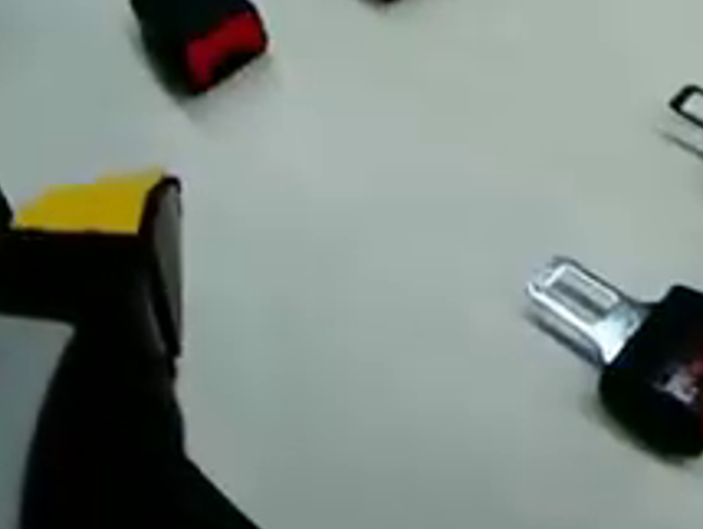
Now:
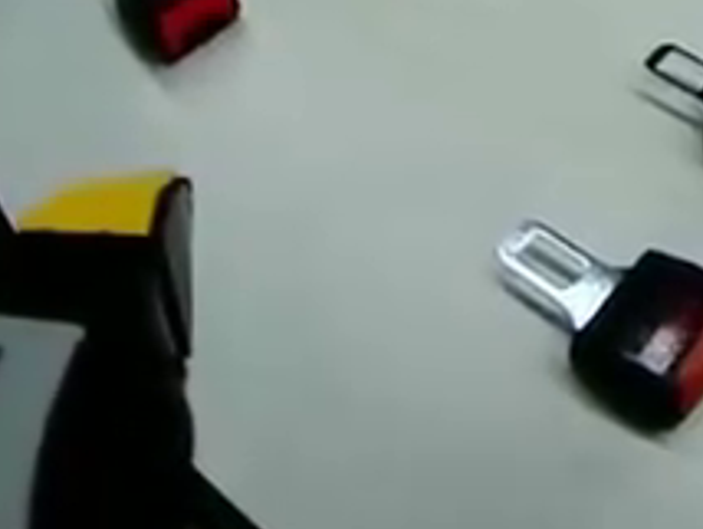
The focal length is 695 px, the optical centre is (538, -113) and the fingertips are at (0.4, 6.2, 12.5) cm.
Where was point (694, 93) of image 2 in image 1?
out of view
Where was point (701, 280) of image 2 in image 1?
out of view
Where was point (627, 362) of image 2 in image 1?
[656, 392]
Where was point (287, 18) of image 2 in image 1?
[313, 53]
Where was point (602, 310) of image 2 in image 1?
[630, 343]
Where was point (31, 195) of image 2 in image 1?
[25, 197]
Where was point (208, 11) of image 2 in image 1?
[235, 43]
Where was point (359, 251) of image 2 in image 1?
[388, 283]
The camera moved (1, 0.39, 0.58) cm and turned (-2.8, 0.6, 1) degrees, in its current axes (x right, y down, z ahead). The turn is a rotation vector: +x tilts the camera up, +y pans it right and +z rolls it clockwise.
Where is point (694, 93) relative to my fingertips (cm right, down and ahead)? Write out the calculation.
In image 1: out of view, so can't triangulate
Estimated depth: about 28.8 cm
Right of the camera: about 6.8 cm
Down from the camera: about 9.0 cm
From the fingertips = (right, down, depth) - fingertips = (6.8, 9.0, 28.8) - (0.4, 6.2, 12.5) = (6.4, 2.8, 16.3) cm
Is that point where the fingertips would close? no
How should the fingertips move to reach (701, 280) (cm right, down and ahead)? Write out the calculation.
In image 1: out of view, so can't triangulate
Estimated depth: about 19.6 cm
Right of the camera: about 5.3 cm
Down from the camera: about 12.8 cm
From the fingertips = (right, down, depth) - fingertips = (5.3, 12.8, 19.6) - (0.4, 6.2, 12.5) = (4.9, 6.6, 7.1) cm
Is that point where the fingertips would close? no
